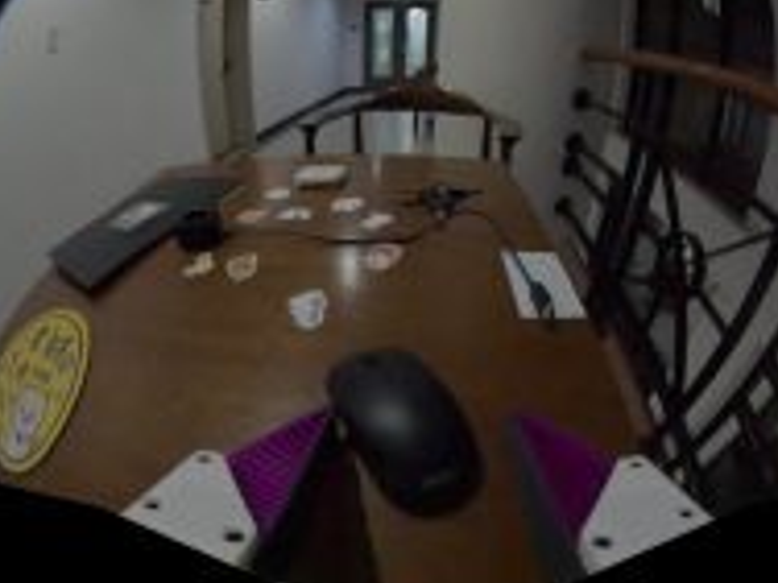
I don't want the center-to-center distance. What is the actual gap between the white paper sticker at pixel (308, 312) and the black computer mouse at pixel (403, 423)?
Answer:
8 cm
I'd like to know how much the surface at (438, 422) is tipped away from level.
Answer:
21 deg
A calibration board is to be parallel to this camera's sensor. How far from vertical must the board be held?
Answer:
38 deg
